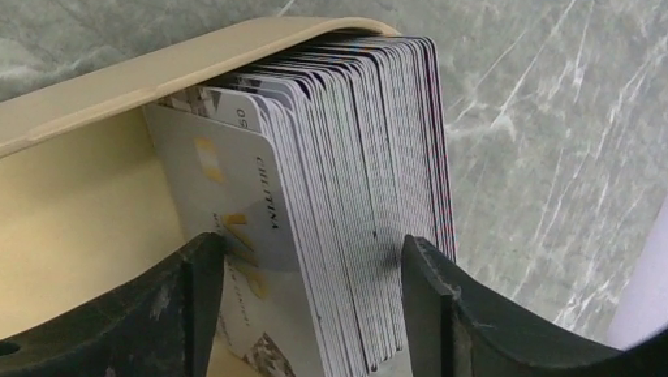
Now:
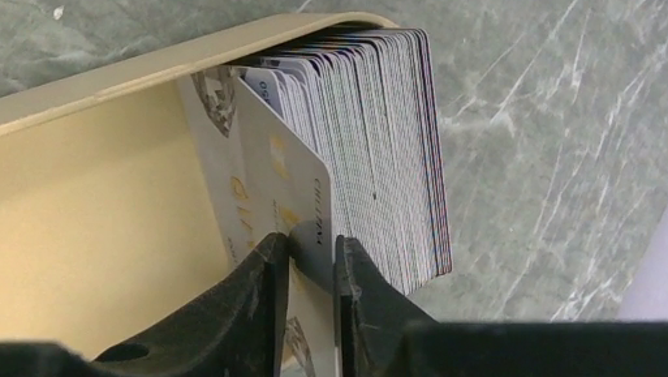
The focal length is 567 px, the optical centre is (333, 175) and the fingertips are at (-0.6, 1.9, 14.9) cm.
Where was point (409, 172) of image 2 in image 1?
[414, 204]
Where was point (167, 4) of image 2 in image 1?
[127, 7]
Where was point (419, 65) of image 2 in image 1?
[426, 80]
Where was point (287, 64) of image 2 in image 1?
[269, 85]
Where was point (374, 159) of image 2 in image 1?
[374, 193]
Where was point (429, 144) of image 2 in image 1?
[435, 167]
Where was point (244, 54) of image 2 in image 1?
[219, 72]
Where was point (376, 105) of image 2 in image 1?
[376, 129]
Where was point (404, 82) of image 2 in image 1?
[408, 101]
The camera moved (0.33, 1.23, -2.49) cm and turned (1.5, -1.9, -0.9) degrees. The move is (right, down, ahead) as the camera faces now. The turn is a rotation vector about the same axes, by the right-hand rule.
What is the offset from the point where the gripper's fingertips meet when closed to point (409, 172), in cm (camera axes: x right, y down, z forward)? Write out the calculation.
In image 1: (414, 204)
Lens distortion: small
Corrected for the turn = (414, 204) rotated by (-1.5, 1.9, 0.9) degrees = (433, 221)
Parallax in y = 221 - 172 = 49 px
Pixels from centre = 221 - 175 = 46 px
Depth = (focal length × move down - pixels from centre × move ahead) / parallax = (567 × 1.23 - 46 × (-2.49)) / 49 = (697.41 - (-114.54)) / 49 = 811.95 / 49 = 16.6 cm
Right of the camera = (x - centre x) × depth / focal length = (409 - 333) × 16.6 / 567 = 2.2 cm
Down from the camera = (y - centre y) × depth / focal length = (172 - 175) × 16.6 / 567 = -0.1 cm
From the fingertips = (right, down, depth) - fingertips = (2.2, -0.1, 16.6) - (-0.6, 1.9, 14.9) = (2.8, -2.0, 1.7) cm
Would the fingertips close on that exact spot? no
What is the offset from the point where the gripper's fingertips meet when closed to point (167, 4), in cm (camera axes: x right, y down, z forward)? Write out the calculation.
In image 1: (127, 7)
Lens distortion: small
Corrected for the turn = (127, 7) rotated by (-1.5, 1.9, 0.9) degrees = (152, 22)
Parallax in y = 22 - 4 = 18 px
Pixels from centre = 22 - 175 = -153 px
Depth = (focal length × move down - pixels from centre × move ahead) / parallax = (567 × 1.23 - (-153) × (-2.49)) / 18 = (697.41 - 380.97) / 18 = 316.44 / 18 = 17.6 cm
Right of the camera = (x - centre x) × depth / focal length = (167 - 333) × 17.6 / 567 = -5.2 cm
Down from the camera = (y - centre y) × depth / focal length = (4 - 175) × 17.6 / 567 = -5.3 cm
From the fingertips = (right, down, depth) - fingertips = (-5.2, -5.3, 17.6) - (-0.6, 1.9, 14.9) = (-4.6, -7.2, 2.7) cm
Would the fingertips close on that exact spot? no
